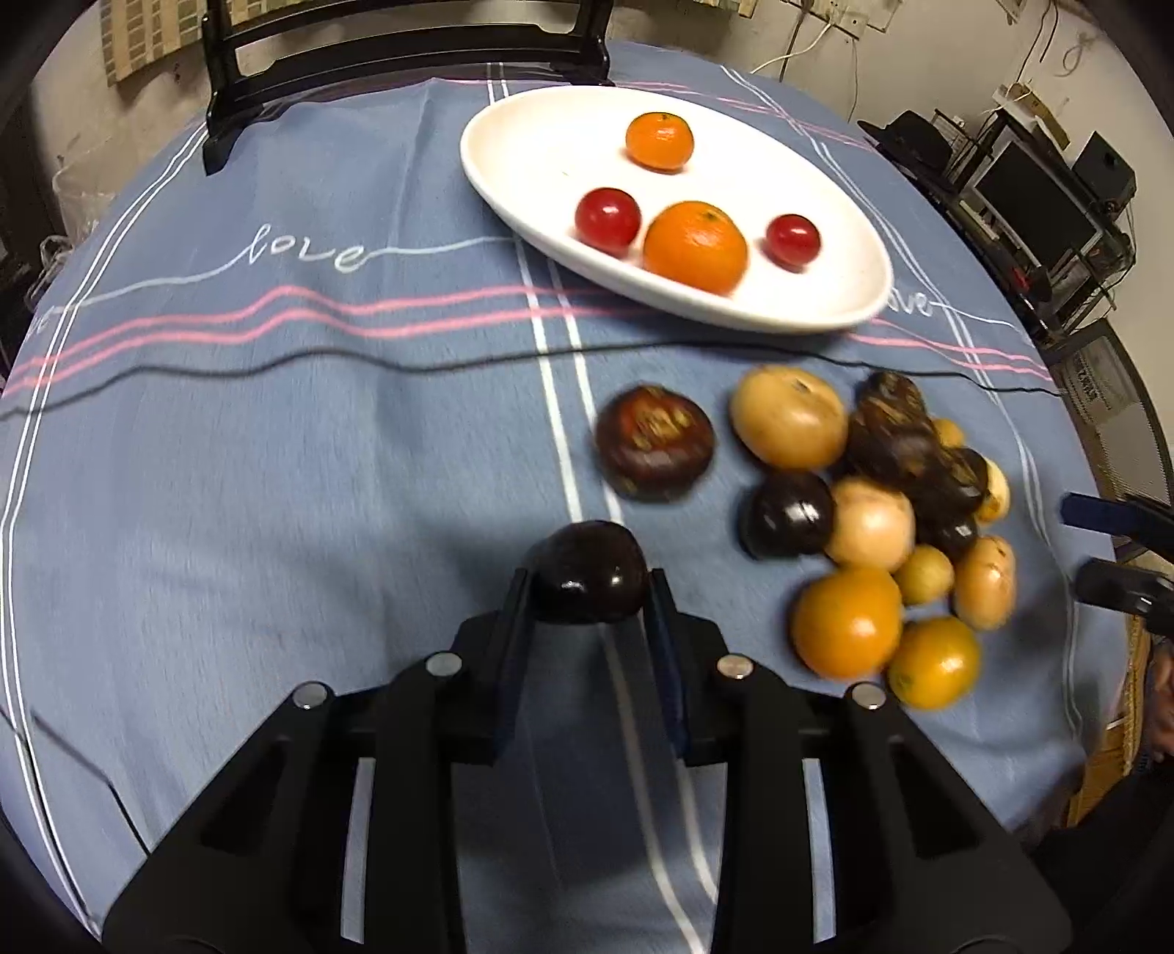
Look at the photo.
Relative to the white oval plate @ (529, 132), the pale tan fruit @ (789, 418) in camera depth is closer.
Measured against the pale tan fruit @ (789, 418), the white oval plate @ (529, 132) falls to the left in the image.
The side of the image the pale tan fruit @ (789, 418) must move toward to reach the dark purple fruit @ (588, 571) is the left.
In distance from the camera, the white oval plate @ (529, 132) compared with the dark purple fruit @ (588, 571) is farther.
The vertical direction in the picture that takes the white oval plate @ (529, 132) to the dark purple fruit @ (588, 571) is down.
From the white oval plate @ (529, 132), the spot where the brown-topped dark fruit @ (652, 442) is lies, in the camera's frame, 0.056 m right, 0.200 m down and 0.085 m back.
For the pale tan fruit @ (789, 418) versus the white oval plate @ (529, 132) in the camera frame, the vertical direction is down.
